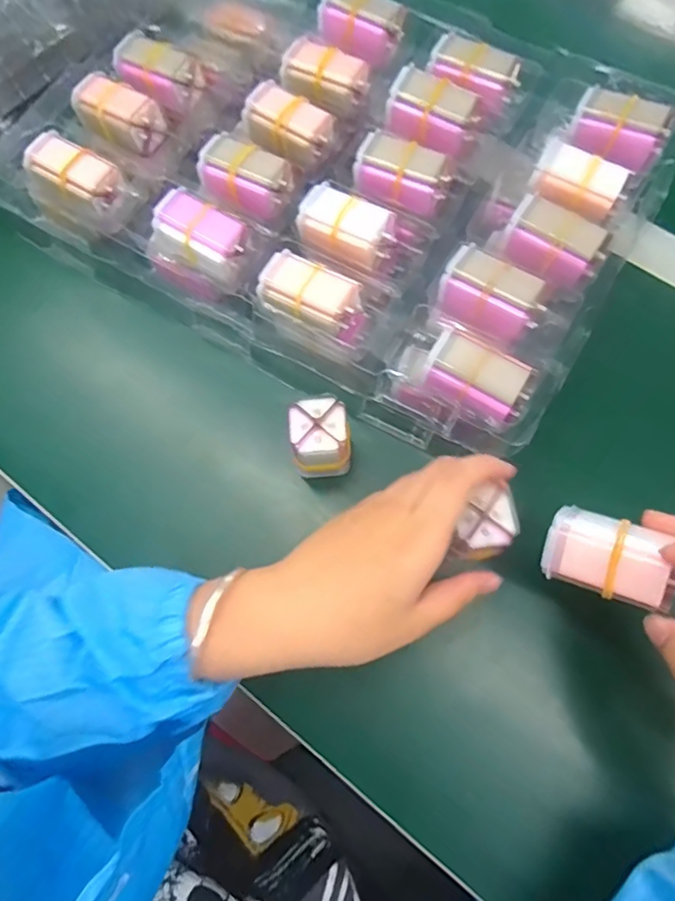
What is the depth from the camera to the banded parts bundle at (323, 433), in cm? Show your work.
Edge pixels: (319, 397), (319, 478)
True size parallel to the image plane ≈ 5.0 cm
Apparent size = 478 - 397 = 81 px
Focal length ≈ 550 px
Distance = focal length · true size / apparent size = 550 · 5.0 / 81 = 34.0 cm
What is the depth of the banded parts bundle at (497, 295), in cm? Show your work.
Edge pixels: (440, 277), (534, 325)
True size parallel to the image plane ≈ 6.4 cm
Apparent size = √((534 - 440)² + (325 - 277)²) = 106 px
Distance = focal length · true size / apparent size = 550 · 6.4 / 106 = 33.2 cm
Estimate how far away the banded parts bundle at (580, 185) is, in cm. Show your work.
Edge pixels: (538, 161), (618, 199)
True size parallel to the image plane ≈ 5.7 cm
Apparent size = √((618 - 538)² + (199 - 161)²) = 89 px
Distance = focal length · true size / apparent size = 550 · 5.7 / 89 = 35.2 cm
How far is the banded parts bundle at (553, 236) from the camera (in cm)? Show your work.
Edge pixels: (511, 219), (591, 263)
True size parallel to the image plane ≈ 5.7 cm
Apparent size = √((591 - 511)² + (263 - 219)²) = 91 px
Distance = focal length · true size / apparent size = 550 · 5.7 / 91 = 34.5 cm
